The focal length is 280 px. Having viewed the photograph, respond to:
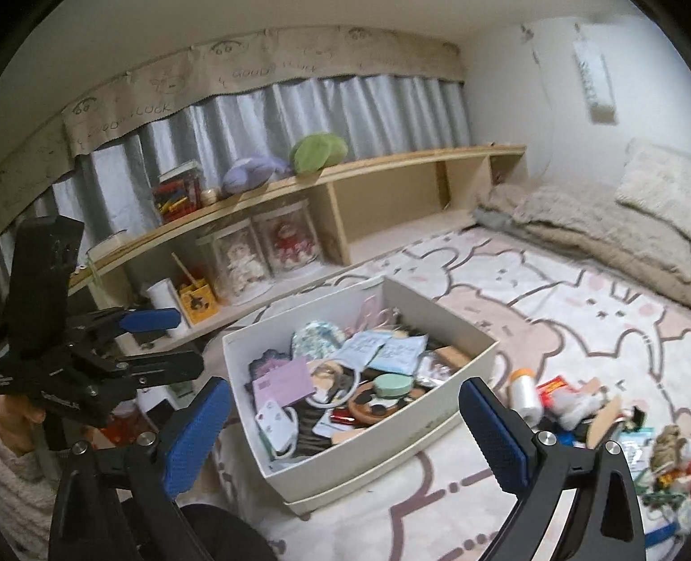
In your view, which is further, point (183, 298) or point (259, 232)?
point (259, 232)

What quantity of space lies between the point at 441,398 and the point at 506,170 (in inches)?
51.88

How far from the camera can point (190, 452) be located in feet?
0.22

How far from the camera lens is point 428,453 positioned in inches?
11.38

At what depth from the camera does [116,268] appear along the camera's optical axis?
2.132 ft

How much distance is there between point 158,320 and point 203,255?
1.887 ft

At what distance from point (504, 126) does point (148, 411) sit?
1.74 metres

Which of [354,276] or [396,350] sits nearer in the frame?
[396,350]

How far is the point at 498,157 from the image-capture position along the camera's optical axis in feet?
3.76

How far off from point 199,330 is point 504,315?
73.6cm

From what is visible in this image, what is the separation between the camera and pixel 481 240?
0.83 metres

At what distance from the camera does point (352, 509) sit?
234mm

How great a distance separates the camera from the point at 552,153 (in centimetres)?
89.4

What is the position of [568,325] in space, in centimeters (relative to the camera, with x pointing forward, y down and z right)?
(42.0, 8.1, 44.9)

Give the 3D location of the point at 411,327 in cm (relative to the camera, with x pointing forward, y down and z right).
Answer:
(47.3, 8.3, 11.7)

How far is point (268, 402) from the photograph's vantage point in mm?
339

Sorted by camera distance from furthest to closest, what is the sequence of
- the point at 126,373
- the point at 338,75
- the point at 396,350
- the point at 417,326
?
the point at 338,75 → the point at 417,326 → the point at 396,350 → the point at 126,373

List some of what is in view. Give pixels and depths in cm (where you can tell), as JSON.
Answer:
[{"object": "wooden shelf", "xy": [389, 172]}, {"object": "green round tin", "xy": [391, 385], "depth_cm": 31.5}, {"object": "white plastic roll", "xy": [525, 396], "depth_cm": 28.9}, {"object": "white box", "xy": [443, 429], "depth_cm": 29.3}]
